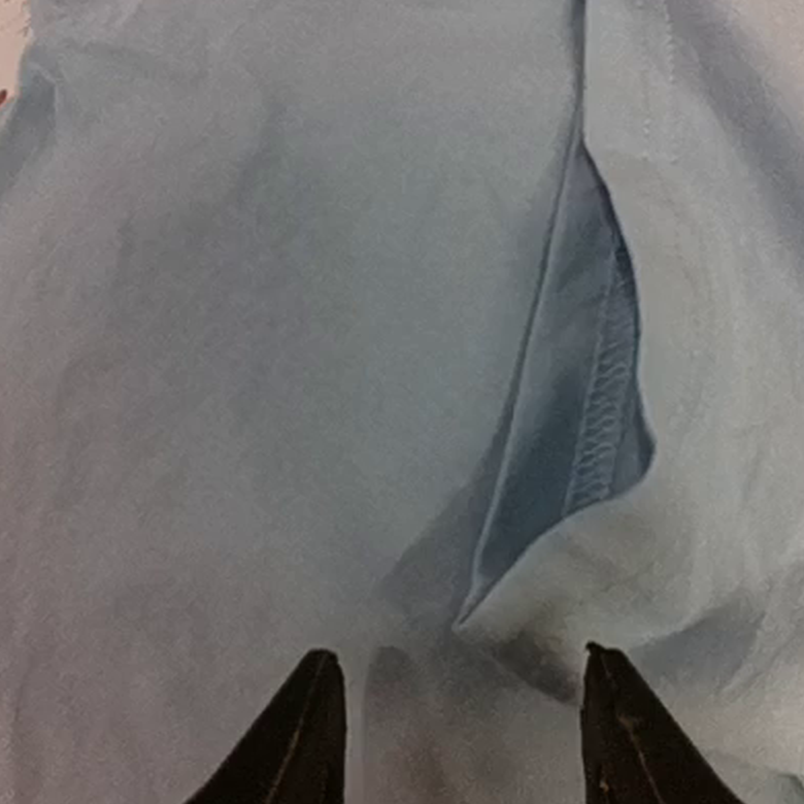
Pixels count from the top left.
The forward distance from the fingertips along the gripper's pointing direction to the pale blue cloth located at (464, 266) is 8 centimetres.
